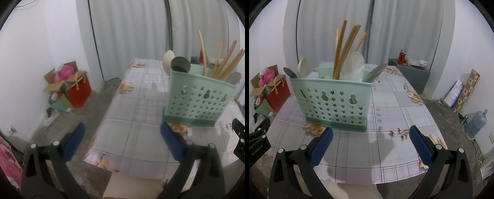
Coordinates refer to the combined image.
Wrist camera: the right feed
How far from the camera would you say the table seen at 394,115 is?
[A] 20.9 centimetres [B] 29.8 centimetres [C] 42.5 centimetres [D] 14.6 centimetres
B
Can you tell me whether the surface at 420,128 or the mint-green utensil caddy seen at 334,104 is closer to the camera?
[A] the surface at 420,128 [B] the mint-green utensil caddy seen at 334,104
B
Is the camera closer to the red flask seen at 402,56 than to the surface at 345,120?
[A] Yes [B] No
B
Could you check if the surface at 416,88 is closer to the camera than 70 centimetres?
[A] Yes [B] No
B
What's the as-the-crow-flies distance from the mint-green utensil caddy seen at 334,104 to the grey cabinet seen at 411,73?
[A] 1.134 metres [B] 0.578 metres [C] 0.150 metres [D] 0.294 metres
A
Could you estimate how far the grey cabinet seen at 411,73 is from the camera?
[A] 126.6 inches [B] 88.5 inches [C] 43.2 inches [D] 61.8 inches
C
